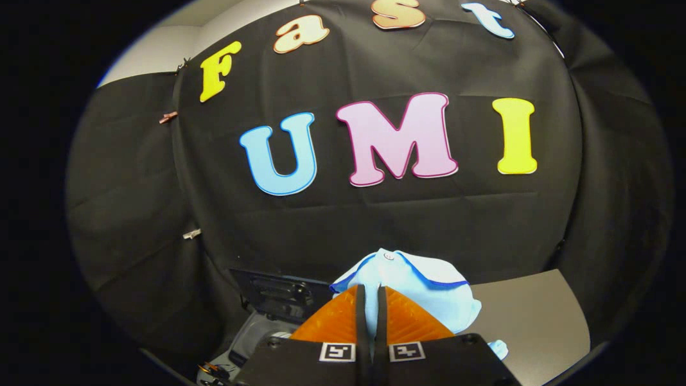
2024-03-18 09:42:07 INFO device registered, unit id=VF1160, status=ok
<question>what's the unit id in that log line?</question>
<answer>VF1160</answer>
<question>In this picture, how far from the camera is the black cloth wall at pixel (368, 219)? (Unit: cm)</question>
<answer>74.2</answer>
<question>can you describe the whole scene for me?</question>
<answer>a wide fisheye view shows a black backdrop with big colorful letters spelling "fast umi". at the bottom there's a gripper with orange fingers and two black-and-white square markers, with a light blue and white item right by the fingertips. there's also some dark equipment at the lower left and a plain beige-grey surface at the lower right.</answer>
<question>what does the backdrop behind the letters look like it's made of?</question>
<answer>it looks like black fabric, with visible creases and folds.</answer>
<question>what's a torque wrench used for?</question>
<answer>tightening bolts to a set torque</answer>
<question>Checking: how far is the spot at pixel (260, 227) from my camera right now? (Unit: cm)</question>
<answer>87.8</answer>
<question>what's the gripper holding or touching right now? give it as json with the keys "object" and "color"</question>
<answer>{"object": "cloth", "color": "light blue and white"}</answer>
